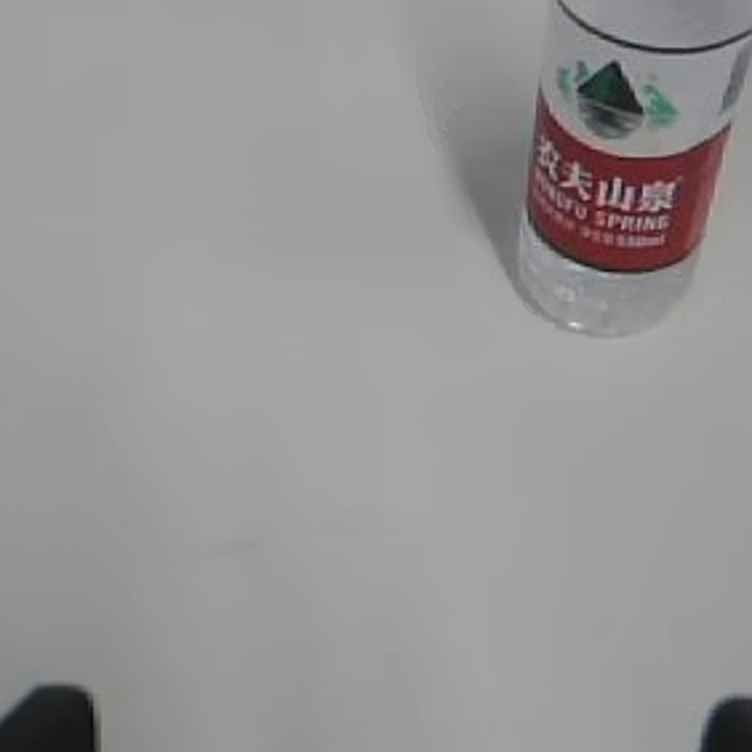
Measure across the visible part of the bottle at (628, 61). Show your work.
Real size ≈ 5.5 cm
Endpoints: (548, 47), (742, 82)
Apparent size = sqrt((742 - 548)^2 + (82 - 47)^2) = 197 px
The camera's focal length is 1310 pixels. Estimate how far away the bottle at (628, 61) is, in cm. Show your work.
Depth = focal length * real size / apparent size = 1310 * 5.5 / 197 = 36.6 cm
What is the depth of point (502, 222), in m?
0.487
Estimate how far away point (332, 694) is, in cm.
36.7
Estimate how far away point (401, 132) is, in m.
0.520
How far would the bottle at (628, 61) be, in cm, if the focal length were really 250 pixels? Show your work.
Depth = focal length * real size / apparent size = 250 * 5.5 / 197 = 7.0 cm
